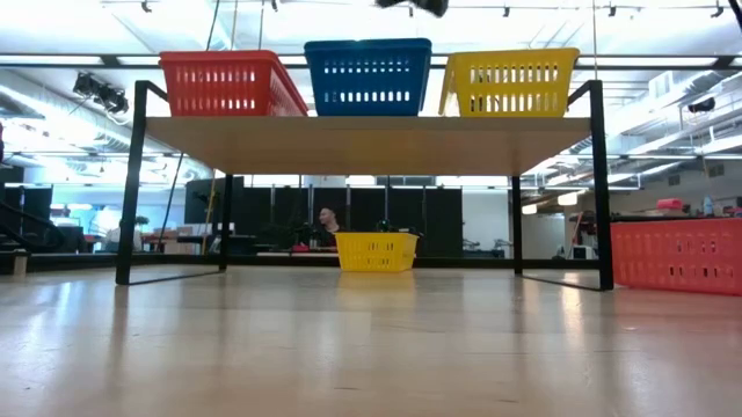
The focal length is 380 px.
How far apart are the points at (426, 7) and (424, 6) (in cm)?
0.2
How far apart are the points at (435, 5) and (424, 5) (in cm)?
1.2
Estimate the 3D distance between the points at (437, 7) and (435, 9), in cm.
0.8
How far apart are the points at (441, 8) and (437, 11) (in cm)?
0.7
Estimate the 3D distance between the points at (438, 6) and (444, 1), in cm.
0.8
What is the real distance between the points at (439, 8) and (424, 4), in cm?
2.1
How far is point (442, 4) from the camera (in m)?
0.414
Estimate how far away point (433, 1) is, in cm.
43.5
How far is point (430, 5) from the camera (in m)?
0.434
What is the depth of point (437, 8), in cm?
42.4
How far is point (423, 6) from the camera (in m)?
0.436
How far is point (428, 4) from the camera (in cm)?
43.4
